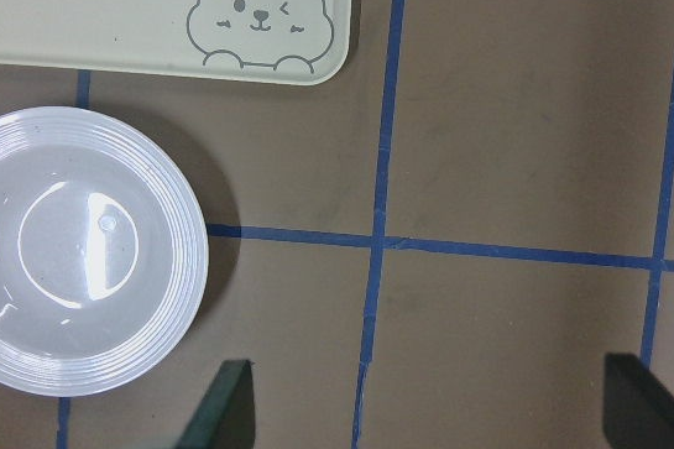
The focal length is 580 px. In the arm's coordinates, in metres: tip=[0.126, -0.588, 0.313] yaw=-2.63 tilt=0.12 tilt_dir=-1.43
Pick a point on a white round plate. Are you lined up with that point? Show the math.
White round plate: at (95, 230)
Going straight down, the gripper lands at: (382, 231)
Error right in the picture ≈ -0.230 m
Error up in the picture ≈ 0.007 m
Picture right, in the arm's axes = (cos(yaw), sin(yaw)) = (cos(-2.63), sin(-2.63)) = (-0.872, -0.490)
Picture up, in the arm's axes = (-sin(yaw), cos(yaw)) = (0.490, -0.872)
Move = error right × picture right + error up × picture up = -0.230 × (-0.872, -0.490) + 0.007 × (0.490, -0.872) = (0.204, 0.107) m
New position = tip + move = (0.126, -0.588) + (0.204, 0.107) = (0.330, -0.481) m
Length of the move = √(0.204² + 0.107²) = 0.230 m
Lined up (within 0.02 m)? 0.230 ≥ 0.02, so no
